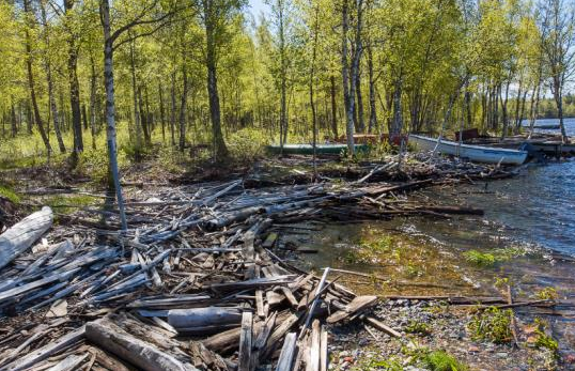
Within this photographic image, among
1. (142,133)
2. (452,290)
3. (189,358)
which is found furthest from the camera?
(142,133)

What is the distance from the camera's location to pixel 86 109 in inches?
2129

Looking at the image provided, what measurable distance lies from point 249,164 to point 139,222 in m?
13.9

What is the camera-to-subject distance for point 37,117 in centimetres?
2889

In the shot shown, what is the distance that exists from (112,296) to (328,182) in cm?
1407

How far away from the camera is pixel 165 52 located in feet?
105

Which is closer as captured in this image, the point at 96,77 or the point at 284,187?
the point at 284,187

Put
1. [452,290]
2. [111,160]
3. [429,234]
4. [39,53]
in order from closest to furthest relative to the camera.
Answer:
[452,290], [111,160], [429,234], [39,53]

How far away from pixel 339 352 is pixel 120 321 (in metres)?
3.66

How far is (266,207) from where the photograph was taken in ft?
56.6

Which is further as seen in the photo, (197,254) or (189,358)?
(197,254)

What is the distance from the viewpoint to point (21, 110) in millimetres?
58535

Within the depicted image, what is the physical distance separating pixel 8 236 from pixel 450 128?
62.4 metres

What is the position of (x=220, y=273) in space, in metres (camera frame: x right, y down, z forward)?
(-1.47, 1.92, 11.00)

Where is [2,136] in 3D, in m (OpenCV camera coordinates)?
(-23.48, -4.07, 41.04)

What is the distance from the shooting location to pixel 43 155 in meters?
32.3

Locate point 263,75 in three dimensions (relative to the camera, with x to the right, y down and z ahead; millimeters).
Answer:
(-2591, -11829, 53545)

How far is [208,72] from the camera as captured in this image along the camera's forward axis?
30.8 m

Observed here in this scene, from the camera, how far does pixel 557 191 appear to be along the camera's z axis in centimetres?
2646

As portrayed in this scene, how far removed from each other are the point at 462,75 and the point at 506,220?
19.6 m

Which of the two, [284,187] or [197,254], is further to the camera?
[284,187]

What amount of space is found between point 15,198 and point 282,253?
26.3 ft

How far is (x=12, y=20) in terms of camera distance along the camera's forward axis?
24.8 meters
